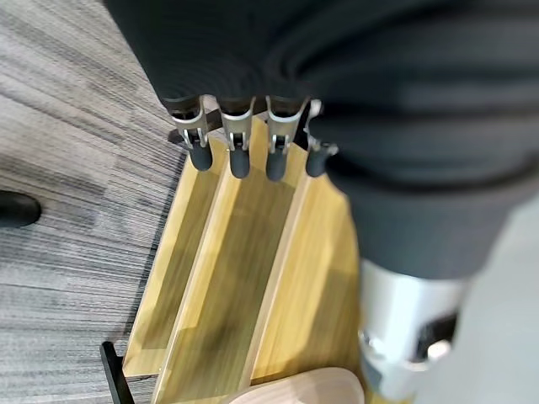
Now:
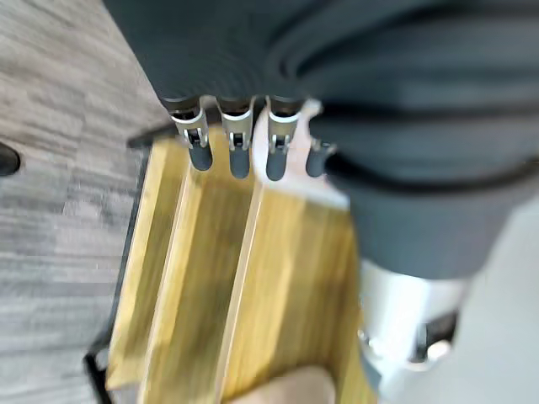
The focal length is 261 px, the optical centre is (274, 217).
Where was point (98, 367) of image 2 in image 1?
[117, 353]
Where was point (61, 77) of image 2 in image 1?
[117, 70]
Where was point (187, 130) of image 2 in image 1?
on the gripper
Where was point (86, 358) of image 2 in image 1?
[105, 343]
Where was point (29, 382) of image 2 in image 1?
[47, 361]
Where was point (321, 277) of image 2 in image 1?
[355, 274]
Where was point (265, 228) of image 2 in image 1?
[309, 211]
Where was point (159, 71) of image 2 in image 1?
on the gripper
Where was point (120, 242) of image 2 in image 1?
[152, 231]
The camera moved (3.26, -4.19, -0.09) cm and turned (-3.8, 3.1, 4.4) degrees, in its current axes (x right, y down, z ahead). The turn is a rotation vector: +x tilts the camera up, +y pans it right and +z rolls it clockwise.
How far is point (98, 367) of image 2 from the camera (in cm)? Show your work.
Match in image 1: (117, 353)
Lens distortion: small
Without the rotation = (117, 353) rotated by (3.8, -3.1, -4.4) degrees = (113, 348)
Disparity in y = 348 − 367 = -19 px
Pixels from centre = 348 − 217 = 131 px
Depth = (focal length × move down − pixels from centre × move ahead) / disparity = (261 × (-4.19) − 131 × (-0.09)) / (-19) = (-1093.59 − (-11.79)) / (-19) = -1081.8 / (-19) = 56.9 cm
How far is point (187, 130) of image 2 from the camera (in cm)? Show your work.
Match in image 1: it moves with the camera, so can't triangulate
Depth by eye ≈ 13.2 cm
